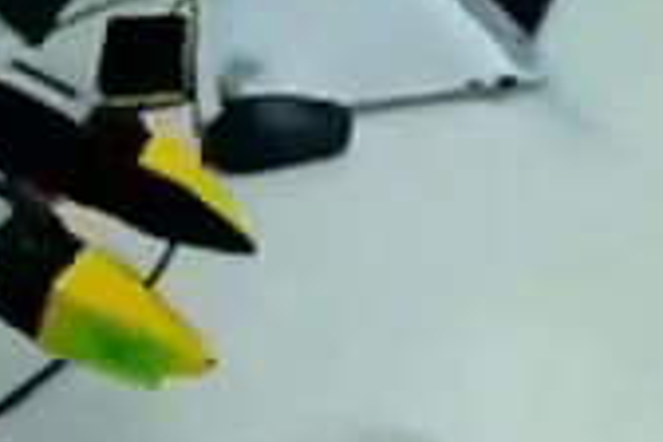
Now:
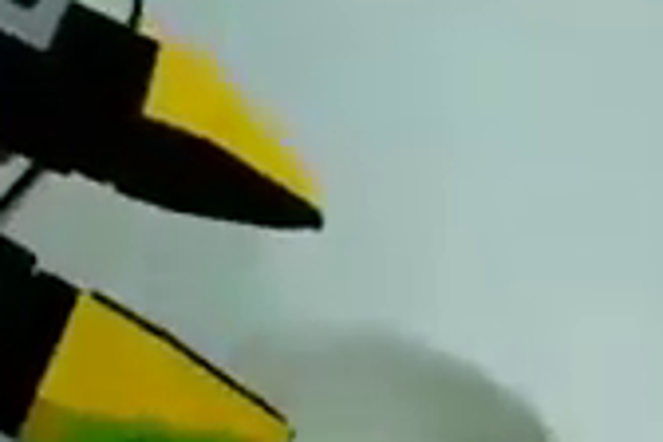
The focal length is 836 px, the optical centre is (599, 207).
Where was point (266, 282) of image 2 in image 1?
[277, 421]
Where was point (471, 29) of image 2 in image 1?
[434, 266]
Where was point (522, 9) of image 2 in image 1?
[473, 255]
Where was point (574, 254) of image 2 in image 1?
[500, 419]
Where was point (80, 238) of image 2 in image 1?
hidden
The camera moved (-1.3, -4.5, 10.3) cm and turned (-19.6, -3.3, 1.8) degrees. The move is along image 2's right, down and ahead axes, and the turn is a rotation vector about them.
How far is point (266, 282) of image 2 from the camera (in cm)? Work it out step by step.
Same point in image 1: (277, 421)
Lens distortion: too large to triangulate
Depth ~ 24.1 cm
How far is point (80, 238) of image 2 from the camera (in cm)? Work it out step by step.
Same point in image 1: hidden, so can't triangulate
Depth ~ 24.6 cm
